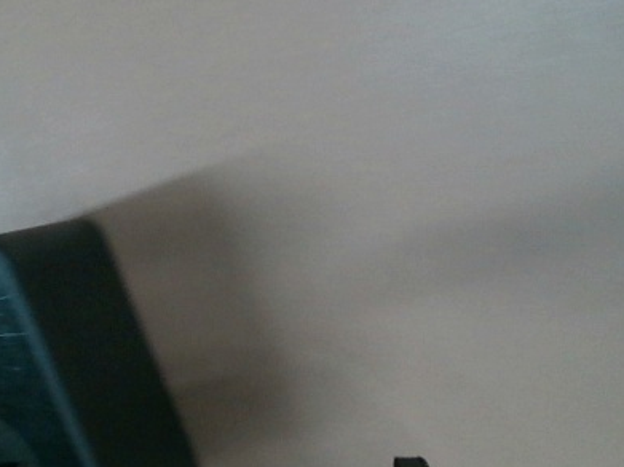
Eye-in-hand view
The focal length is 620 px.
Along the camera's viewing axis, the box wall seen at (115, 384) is 0.226 m out.
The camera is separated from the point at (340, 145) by 0.272 m.
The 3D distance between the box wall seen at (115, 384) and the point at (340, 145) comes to 0.137 m.
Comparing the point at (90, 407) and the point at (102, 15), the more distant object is the point at (102, 15).
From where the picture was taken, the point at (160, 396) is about 0.277 m away.
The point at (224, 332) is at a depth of 0.290 m.
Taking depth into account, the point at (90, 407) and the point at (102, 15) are 0.170 m apart.
